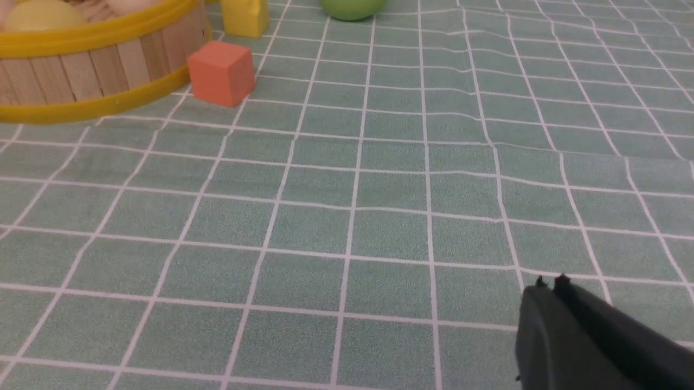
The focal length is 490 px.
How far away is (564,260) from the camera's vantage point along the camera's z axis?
27.3 centimetres

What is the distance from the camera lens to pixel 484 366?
22.2cm

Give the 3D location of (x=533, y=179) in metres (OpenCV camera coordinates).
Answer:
(0.116, -0.016, 0.325)

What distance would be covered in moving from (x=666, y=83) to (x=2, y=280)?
511 mm

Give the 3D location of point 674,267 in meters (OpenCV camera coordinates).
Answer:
(0.173, 0.035, 0.269)

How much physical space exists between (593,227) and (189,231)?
240 millimetres

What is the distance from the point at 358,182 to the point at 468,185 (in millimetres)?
72

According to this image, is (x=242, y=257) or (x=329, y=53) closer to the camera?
(x=242, y=257)

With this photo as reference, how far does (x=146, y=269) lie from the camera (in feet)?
0.90

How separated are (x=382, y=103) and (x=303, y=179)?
0.11m

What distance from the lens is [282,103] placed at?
0.40 metres

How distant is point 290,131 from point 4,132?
0.702 feet

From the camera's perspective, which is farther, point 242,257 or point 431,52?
point 431,52

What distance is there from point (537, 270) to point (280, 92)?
0.25 m

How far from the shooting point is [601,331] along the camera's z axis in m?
0.09

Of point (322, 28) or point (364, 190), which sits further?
point (322, 28)

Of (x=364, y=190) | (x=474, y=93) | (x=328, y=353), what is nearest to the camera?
(x=328, y=353)

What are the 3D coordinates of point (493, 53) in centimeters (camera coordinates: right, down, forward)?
(12.6, -14.0, 45.9)

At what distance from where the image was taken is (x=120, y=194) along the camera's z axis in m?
0.32

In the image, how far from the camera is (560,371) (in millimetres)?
81

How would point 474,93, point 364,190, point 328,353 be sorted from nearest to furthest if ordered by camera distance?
point 328,353 → point 364,190 → point 474,93

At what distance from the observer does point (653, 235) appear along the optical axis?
28.7 cm

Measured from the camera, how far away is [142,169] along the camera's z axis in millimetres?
337
